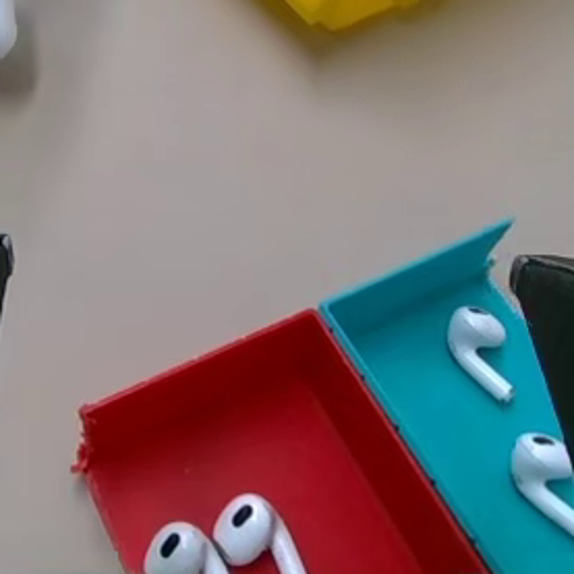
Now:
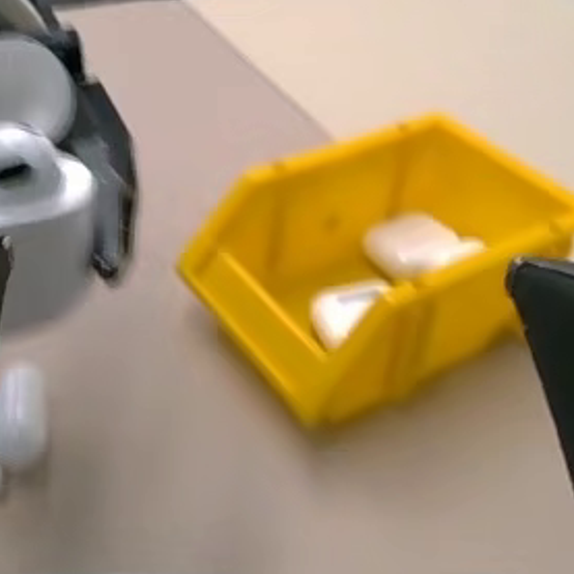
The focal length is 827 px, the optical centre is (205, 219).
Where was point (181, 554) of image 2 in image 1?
[172, 154]
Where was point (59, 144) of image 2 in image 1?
out of view
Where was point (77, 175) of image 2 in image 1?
out of view
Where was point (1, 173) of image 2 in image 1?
out of view
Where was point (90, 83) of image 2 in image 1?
out of view
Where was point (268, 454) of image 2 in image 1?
[263, 61]
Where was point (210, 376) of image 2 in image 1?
out of view
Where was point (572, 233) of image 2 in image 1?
out of view
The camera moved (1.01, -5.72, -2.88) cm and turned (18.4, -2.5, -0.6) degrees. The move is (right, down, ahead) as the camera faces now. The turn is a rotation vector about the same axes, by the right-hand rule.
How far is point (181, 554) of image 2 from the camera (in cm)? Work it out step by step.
In image 1: (172, 154)
Lens distortion: small
With the camera's turn undone = (172, 154) rotated by (-18.4, 2.5, 0.6) degrees = (207, 424)
Disparity in y = 424 − 554 = -130 px
Pixels from centre = 424 − 219 = 205 px
Depth = (focal length × move down − pixels from centre × move ahead) ÷ disparity = (827 × (-5.72) − 205 × (-2.88)) ÷ (-130) = (-4730.44 − (-590.4)) ÷ (-130) = -4140.04 ÷ (-130) = 31.8 cm
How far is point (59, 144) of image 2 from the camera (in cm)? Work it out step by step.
In image 1: out of view, so can't triangulate
Depth by eye ≈ 15.5 cm
